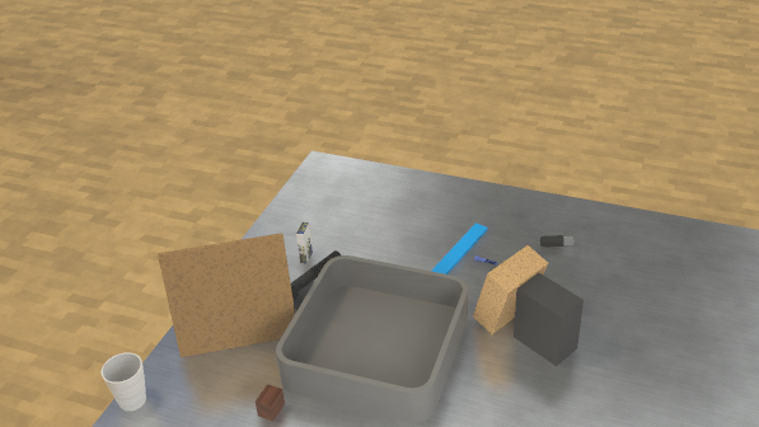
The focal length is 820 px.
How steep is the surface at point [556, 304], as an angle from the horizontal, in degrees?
1 deg
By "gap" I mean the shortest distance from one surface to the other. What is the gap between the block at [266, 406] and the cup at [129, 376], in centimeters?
13.4 centimetres
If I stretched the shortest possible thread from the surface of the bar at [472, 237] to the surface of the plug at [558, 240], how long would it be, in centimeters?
7.8 centimetres
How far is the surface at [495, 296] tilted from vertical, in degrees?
0 deg
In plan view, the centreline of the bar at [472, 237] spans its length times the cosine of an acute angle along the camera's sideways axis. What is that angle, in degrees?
55 deg
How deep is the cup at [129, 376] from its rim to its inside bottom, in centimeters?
5.2 centimetres
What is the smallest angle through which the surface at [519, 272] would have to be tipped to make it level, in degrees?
15 deg
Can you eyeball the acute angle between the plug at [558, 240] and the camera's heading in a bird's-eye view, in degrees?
87 deg
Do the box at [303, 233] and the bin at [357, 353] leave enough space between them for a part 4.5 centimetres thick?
Yep
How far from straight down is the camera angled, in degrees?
52 deg
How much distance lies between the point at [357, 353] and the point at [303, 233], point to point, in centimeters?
19.8 centimetres
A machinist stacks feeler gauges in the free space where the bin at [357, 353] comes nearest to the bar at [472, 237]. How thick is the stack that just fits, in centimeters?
3.4 centimetres
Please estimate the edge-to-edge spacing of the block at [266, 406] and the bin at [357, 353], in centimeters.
1.7 centimetres
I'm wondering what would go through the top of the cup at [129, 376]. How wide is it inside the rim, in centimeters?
4.2 centimetres
